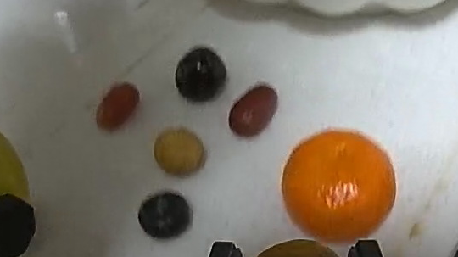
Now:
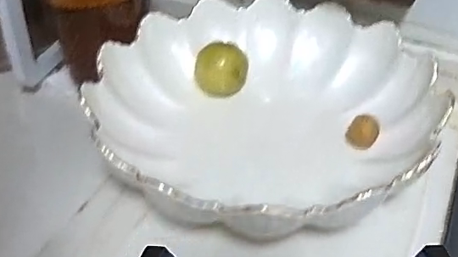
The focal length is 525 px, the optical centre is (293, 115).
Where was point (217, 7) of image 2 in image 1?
out of view
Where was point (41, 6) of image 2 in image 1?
out of view
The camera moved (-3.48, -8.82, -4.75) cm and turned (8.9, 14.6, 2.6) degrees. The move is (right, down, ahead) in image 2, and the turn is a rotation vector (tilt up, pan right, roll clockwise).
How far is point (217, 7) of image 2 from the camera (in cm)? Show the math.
In image 1: out of view, so can't triangulate
Estimated depth ≈ 49.2 cm
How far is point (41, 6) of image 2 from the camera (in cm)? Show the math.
In image 1: out of view, so can't triangulate
Estimated depth ≈ 46.1 cm
